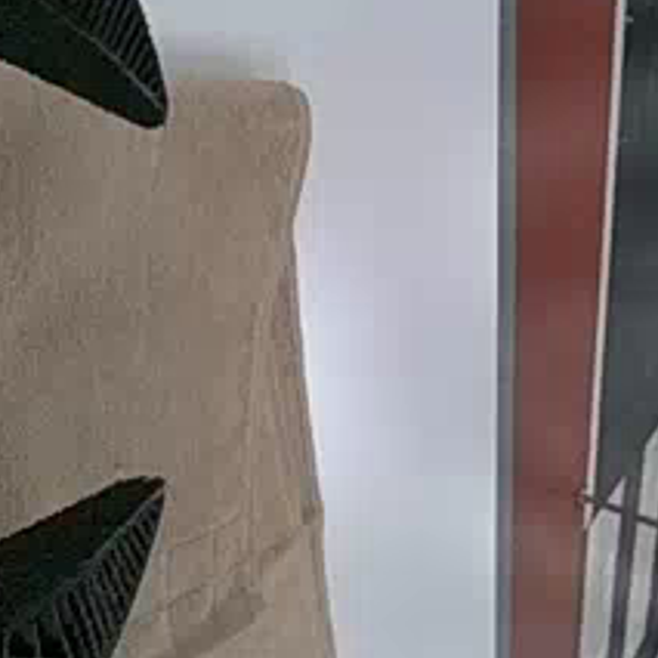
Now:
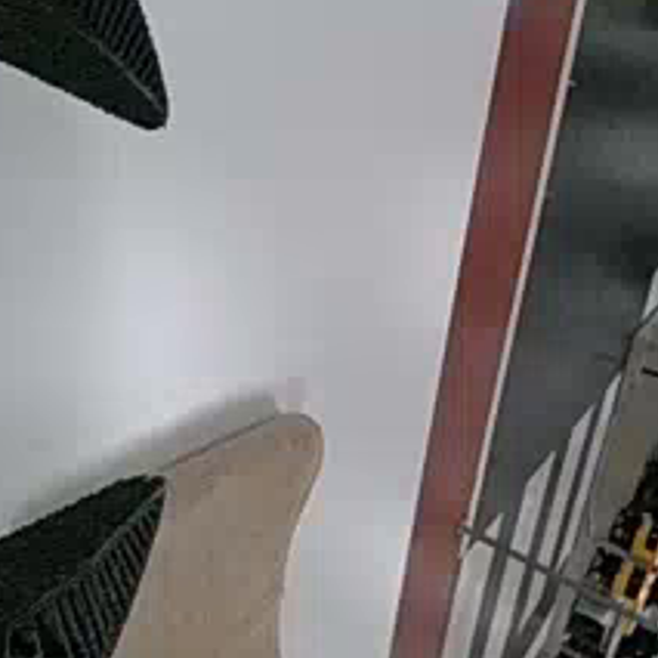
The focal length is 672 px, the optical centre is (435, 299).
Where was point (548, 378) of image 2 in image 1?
[652, 335]
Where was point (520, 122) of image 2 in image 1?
[579, 69]
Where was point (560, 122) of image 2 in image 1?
[623, 63]
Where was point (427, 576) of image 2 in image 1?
[554, 550]
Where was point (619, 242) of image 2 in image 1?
out of view
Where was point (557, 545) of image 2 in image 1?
out of view
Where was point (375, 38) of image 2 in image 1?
out of view
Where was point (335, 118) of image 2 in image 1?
out of view
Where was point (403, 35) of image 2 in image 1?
out of view
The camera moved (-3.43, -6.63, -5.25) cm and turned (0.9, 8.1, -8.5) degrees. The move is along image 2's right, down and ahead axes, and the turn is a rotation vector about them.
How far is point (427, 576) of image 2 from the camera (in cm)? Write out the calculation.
Same point in image 1: (554, 550)
Lens distortion: small
Corrected for the turn = (554, 550) rotated by (-0.9, -8.1, 8.5) degrees = (420, 567)
Shift in y = 567 − 576 = -9 px, too small to triangulate
Depth ≈ 351.0 cm
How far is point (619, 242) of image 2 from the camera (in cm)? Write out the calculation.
Same point in image 1: out of view, so can't triangulate
Depth ≈ 487.7 cm
